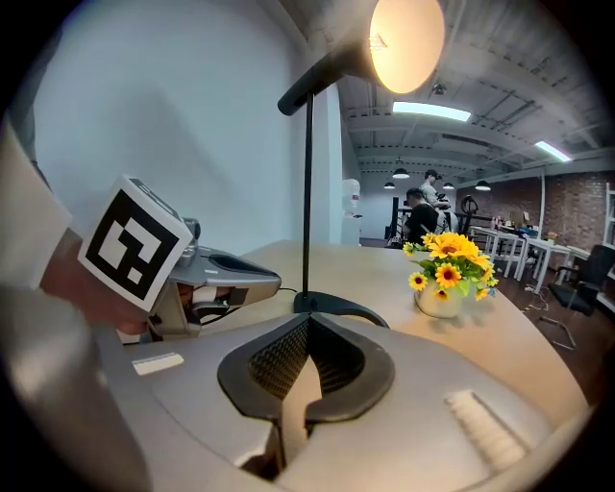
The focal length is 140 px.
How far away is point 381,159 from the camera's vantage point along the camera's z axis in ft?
12.838

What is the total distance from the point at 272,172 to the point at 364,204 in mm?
4114

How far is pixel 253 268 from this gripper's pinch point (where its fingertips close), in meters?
0.091

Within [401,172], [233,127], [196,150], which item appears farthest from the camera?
[401,172]

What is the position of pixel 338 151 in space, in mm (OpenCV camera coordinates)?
(272, -873, 1236)

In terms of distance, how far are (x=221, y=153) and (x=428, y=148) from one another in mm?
5231

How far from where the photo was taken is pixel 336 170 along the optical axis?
1.200 m

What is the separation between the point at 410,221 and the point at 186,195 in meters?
1.667

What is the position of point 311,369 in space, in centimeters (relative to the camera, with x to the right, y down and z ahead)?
(0.2, 17.7, 16.3)

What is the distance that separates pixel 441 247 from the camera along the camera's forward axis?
220mm

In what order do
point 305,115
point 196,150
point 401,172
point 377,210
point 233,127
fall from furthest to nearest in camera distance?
point 377,210 → point 401,172 → point 305,115 → point 233,127 → point 196,150

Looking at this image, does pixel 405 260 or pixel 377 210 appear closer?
pixel 405 260

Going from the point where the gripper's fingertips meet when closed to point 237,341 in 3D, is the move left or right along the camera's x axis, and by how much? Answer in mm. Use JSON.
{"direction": "left", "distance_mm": 28}

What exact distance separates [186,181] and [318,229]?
87.8 cm

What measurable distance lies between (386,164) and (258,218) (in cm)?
477.2

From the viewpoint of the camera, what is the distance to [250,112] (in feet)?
1.769

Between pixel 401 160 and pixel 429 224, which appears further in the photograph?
pixel 401 160

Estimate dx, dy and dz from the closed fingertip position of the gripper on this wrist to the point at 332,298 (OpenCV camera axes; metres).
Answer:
(0.053, 0.066, 0.186)

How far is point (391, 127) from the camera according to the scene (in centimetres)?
238.5

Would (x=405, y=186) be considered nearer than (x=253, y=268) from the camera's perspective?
No

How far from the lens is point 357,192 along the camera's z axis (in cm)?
166.7

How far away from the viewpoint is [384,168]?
3974 millimetres

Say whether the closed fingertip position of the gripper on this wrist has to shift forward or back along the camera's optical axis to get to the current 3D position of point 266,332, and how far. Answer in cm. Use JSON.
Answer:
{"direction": "back", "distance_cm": 3.7}

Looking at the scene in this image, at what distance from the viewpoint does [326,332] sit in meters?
0.077

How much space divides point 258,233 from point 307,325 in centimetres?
68.7

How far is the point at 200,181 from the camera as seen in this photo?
0.406 metres

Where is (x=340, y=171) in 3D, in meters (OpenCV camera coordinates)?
(0.307, -0.719, 1.359)
